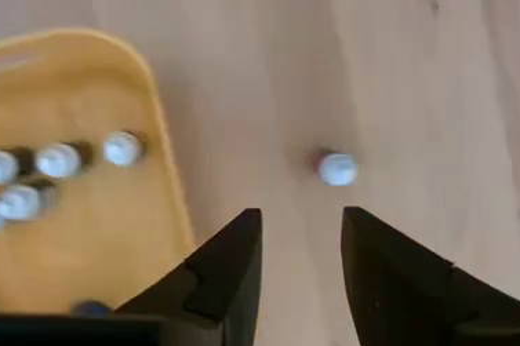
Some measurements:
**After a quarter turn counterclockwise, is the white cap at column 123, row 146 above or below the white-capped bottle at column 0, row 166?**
above

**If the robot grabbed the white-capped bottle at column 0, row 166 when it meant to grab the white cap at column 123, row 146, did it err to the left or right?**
left

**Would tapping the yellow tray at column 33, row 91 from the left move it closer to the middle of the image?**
yes

